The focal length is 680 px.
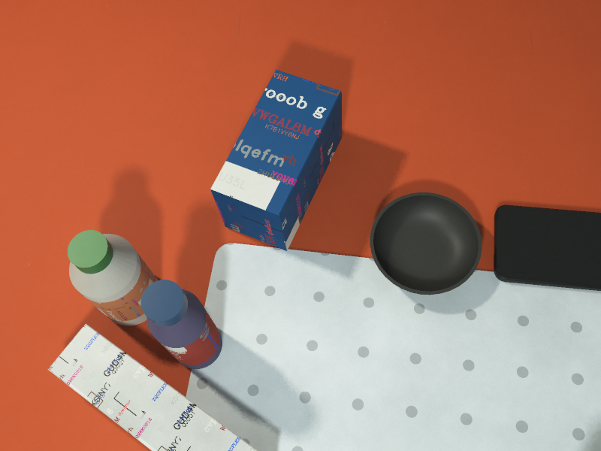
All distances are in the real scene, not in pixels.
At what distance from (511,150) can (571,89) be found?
0.305 ft

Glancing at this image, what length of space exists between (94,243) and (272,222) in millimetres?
143

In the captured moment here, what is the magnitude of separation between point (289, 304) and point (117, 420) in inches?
6.65

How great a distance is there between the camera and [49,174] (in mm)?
659

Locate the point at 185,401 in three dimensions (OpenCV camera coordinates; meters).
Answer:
(-0.088, 0.135, 0.521)

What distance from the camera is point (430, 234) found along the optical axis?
0.603m

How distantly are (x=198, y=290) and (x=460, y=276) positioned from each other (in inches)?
8.97

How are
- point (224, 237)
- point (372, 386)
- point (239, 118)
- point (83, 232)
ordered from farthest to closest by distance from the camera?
point (239, 118), point (224, 237), point (372, 386), point (83, 232)

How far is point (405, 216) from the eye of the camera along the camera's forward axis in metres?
0.606

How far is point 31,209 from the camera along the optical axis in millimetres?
644

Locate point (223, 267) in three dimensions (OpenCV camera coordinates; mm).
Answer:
(-69, 38, 606)

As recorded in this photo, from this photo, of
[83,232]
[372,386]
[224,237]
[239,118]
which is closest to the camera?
[83,232]

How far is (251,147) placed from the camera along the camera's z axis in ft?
1.854

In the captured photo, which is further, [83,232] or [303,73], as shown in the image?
[303,73]

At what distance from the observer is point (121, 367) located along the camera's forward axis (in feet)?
1.755

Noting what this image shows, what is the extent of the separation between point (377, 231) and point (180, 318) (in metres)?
0.202

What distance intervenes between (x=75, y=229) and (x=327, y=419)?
29.0cm

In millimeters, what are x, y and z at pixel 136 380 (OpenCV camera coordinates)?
(-128, 121, 530)

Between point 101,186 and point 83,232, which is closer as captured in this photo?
point 83,232

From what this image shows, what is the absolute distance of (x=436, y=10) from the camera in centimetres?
71.2

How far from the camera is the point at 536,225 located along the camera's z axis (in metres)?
0.596

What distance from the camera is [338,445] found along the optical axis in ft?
1.768

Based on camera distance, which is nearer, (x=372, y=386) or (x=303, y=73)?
(x=372, y=386)
